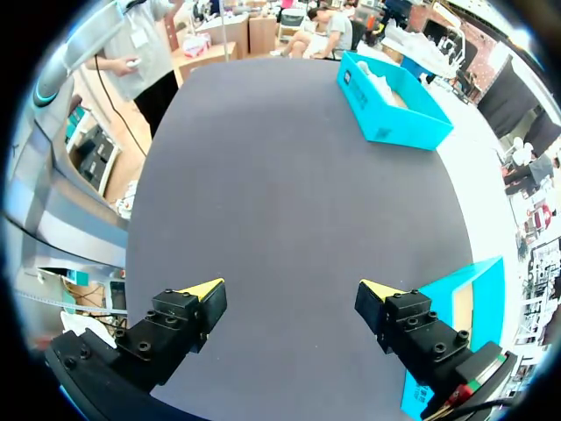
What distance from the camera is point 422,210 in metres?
0.402

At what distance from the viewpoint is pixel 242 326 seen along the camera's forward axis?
0.950 feet

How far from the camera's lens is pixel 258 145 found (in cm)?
42.8

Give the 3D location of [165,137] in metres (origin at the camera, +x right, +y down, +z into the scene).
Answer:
(-0.390, -0.240, 0.428)

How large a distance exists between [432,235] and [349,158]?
302mm

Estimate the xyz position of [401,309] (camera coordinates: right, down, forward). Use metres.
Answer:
(0.048, 0.041, 0.064)

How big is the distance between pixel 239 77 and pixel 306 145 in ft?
1.473

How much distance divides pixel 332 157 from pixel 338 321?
368 millimetres

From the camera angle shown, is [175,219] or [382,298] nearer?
[382,298]

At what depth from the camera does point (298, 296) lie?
0.318 metres

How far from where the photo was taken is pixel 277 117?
1.540ft

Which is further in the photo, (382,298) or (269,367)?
(269,367)

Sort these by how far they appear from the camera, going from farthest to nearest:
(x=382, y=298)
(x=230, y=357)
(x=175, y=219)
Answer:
(x=175, y=219) → (x=230, y=357) → (x=382, y=298)

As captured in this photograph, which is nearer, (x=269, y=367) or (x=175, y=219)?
(x=269, y=367)

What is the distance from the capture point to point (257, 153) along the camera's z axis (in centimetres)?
41.8

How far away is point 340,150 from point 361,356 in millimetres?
484

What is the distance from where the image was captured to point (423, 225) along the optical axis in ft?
1.270

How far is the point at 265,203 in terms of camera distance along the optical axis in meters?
0.376

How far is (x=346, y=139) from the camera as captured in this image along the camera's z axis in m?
0.458

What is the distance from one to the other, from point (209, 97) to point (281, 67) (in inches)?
13.28

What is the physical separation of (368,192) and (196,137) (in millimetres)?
474

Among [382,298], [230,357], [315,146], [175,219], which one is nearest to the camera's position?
[382,298]

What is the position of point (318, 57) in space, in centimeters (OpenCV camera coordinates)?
(26.0, -159.6, 134.0)
